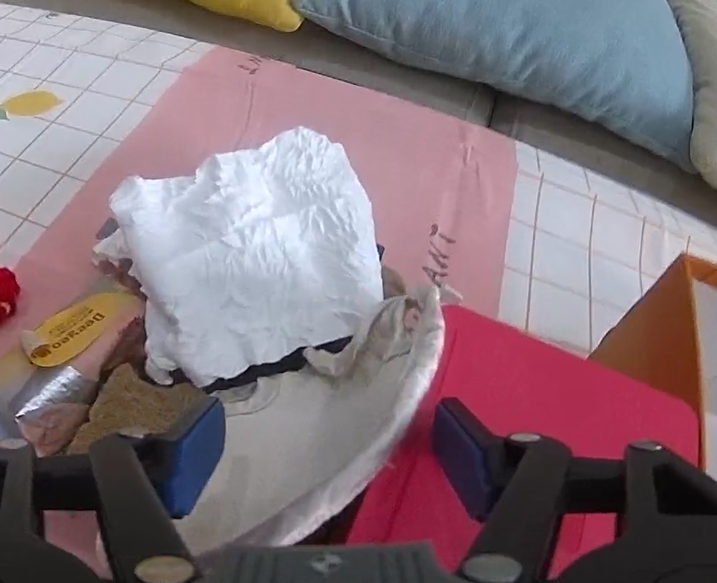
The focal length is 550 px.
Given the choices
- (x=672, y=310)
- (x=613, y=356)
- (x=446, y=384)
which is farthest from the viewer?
(x=613, y=356)

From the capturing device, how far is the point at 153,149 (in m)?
0.38

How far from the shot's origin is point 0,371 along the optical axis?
0.22 metres

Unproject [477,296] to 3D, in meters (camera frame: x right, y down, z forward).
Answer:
(0.077, 0.003, 0.357)

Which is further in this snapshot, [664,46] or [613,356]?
[664,46]

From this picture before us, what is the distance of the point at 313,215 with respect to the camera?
270mm

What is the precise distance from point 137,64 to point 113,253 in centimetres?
23.6

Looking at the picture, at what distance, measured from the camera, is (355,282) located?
0.26m

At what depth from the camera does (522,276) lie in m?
0.38

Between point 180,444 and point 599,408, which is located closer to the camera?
point 180,444

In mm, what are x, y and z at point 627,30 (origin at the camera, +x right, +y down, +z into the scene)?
(276, -260, 473)

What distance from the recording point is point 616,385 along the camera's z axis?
0.19 meters

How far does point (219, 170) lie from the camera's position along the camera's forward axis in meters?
0.27

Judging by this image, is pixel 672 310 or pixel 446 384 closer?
pixel 446 384

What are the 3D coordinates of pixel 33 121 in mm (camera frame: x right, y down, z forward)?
(-260, -136, 377)

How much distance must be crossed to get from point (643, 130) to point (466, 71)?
187 mm

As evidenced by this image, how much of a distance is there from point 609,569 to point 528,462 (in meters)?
0.03

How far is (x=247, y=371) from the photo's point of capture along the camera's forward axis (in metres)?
0.24

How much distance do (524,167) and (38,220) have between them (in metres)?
0.37

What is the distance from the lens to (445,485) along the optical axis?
15.5 cm

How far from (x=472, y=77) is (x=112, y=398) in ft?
1.42

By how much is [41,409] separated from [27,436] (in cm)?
1.4

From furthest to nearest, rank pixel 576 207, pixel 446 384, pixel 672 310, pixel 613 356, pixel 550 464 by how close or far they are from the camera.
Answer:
1. pixel 576 207
2. pixel 613 356
3. pixel 672 310
4. pixel 446 384
5. pixel 550 464
